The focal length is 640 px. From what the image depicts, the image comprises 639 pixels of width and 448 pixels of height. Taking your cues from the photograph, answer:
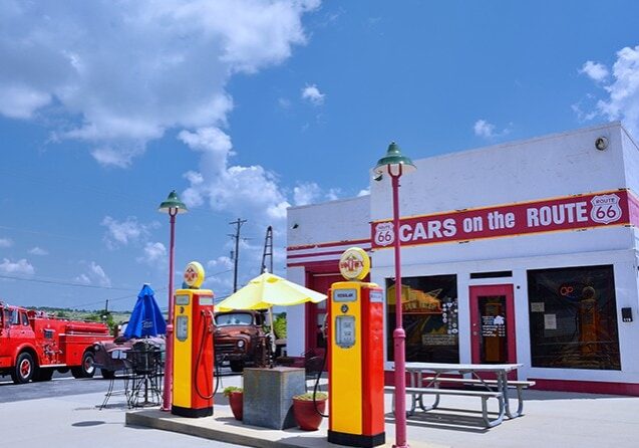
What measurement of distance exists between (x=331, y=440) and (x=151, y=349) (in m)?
7.39

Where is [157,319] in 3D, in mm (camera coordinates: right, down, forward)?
(-3921, 2326, 15492)

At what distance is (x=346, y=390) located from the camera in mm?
7824

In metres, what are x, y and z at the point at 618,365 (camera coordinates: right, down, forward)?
(5.85, 2.76, 12.49)

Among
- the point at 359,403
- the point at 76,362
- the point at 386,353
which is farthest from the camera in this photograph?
the point at 76,362

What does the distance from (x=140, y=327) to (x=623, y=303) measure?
10630 millimetres

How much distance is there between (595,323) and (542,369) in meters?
1.45

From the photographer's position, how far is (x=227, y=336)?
743 inches

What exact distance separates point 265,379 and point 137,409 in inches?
145

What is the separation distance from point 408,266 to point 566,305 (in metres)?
3.88

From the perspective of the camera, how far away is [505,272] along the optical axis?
14.2m

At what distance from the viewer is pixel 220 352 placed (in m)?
18.6

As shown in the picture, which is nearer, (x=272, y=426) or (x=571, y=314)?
(x=272, y=426)

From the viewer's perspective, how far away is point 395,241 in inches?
302

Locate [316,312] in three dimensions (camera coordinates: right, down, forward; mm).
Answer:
(-95, 2797, 20109)

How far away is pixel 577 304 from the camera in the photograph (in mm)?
13242

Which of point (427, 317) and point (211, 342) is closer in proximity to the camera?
point (211, 342)

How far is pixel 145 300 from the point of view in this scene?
15.4 metres

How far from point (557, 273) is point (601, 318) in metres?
1.28

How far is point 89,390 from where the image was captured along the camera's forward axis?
1588 cm

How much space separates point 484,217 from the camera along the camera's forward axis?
1473cm

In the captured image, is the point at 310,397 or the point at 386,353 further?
the point at 386,353

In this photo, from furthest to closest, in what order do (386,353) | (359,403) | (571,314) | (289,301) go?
(386,353) → (571,314) → (289,301) → (359,403)
